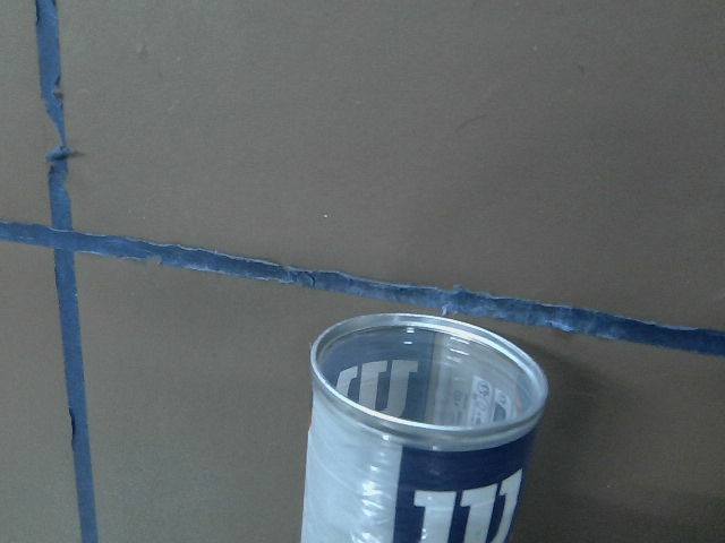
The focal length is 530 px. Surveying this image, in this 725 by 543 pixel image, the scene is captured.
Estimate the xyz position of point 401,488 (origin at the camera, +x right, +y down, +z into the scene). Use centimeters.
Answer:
(1.1, 5.9, 14.6)

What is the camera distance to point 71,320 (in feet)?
0.800

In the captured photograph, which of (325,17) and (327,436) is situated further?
(325,17)

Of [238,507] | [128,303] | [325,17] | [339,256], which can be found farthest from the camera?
[238,507]

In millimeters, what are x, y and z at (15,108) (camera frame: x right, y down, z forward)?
(-145, -70, 219)

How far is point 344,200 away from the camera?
202 mm

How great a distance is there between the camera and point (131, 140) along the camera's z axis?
21.2cm

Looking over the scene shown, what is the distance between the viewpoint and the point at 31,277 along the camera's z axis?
0.793ft

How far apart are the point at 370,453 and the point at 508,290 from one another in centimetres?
8.6

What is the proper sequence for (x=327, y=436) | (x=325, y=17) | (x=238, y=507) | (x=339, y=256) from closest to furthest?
(x=327, y=436) < (x=325, y=17) < (x=339, y=256) < (x=238, y=507)

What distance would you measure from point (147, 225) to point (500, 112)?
14.8cm

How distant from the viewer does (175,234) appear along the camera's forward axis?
0.221 metres

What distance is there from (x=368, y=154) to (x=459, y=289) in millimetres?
61

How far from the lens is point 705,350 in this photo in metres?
0.190

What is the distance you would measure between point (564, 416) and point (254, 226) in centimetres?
14.5

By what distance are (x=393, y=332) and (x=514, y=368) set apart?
4.6cm

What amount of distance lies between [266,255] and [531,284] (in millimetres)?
105

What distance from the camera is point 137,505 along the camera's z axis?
0.269 metres

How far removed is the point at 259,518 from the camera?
0.255 metres

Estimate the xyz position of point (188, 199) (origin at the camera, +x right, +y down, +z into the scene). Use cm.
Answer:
(-7.1, -3.1, 21.5)

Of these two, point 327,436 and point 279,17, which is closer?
point 327,436

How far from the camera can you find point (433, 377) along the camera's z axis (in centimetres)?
20.7

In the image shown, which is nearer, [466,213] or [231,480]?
[466,213]
